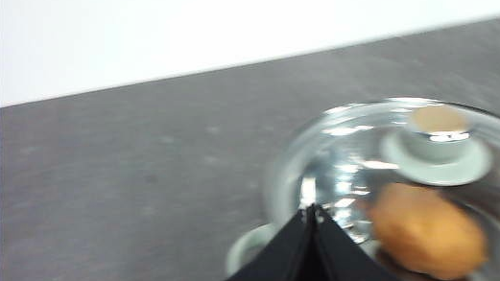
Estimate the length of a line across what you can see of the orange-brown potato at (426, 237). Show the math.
Actual size ≈ 6.5 cm
Edges: (405, 268), (450, 202)
Size in pixels = √((450 - 405)² + (268 - 202)²) = 80 px
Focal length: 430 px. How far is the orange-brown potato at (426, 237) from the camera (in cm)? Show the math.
Depth = focal length · actual size / size in pixels = 430 · 6.5 / 80 = 34.9 cm
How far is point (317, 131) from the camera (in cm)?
37.8
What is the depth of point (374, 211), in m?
0.377
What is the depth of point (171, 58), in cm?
74.8
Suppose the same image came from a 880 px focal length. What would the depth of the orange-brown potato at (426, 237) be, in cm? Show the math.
Depth = focal length · actual size / size in pixels = 880 · 6.5 / 80 = 71.5 cm
